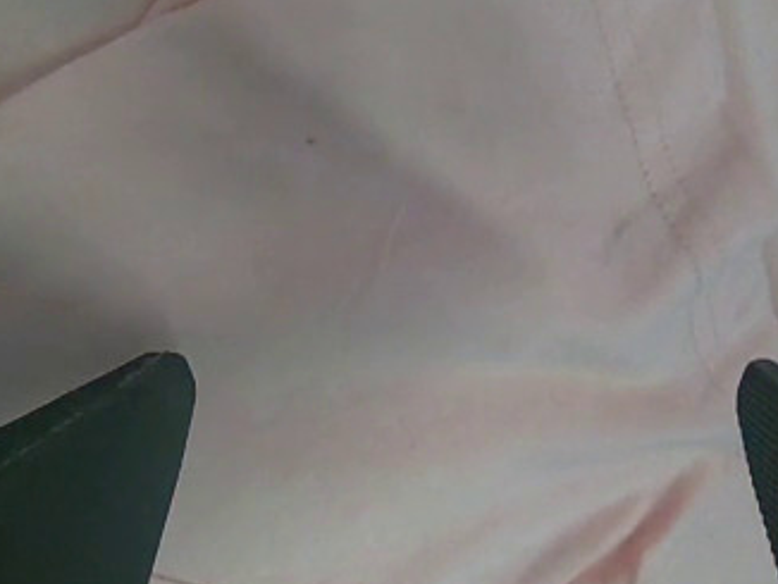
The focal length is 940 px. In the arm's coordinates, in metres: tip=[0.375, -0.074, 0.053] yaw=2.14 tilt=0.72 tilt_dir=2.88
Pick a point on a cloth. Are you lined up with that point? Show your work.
Cloth: at (597, 48)
Spot straight below the gripper: (349, 290)
Offset right in the image ≈ 0.057 m
Offset up in the image ≈ 0.041 m
Image right, in the arm's axes = (cos(yaw), sin(yaw)) = (cos(2.14), sin(2.14)) = (-0.539, 0.842)
Image up, in the arm's axes = (-sin(yaw), cos(yaw)) = (-0.842, -0.539)
Move = offset right × image right + offset up × image up = 0.057 × (-0.539, 0.842) + 0.041 × (-0.842, -0.539) = (-0.065, 0.026) m
Goal = tip + move = (0.375, -0.074) + (-0.065, 0.026) = (0.310, -0.048) m
Length of the move = √((-0.065)² + 0.026²) = 0.070 m
Lined up (within 0.02 m)? 0.070 ≥ 0.02, so no
